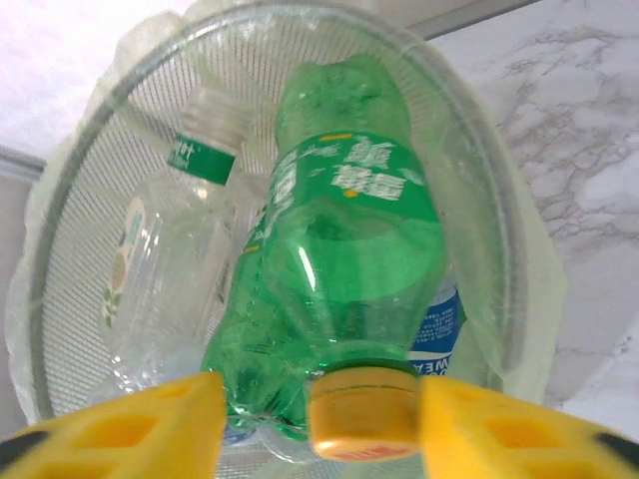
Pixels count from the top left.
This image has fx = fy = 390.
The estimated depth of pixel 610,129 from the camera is 14.1 inches.
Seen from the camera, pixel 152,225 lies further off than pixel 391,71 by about 2.2 inches.
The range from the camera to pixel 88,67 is 20.2 inches.
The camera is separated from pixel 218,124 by 8.7 inches.
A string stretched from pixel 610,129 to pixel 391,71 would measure 12.3 inches.
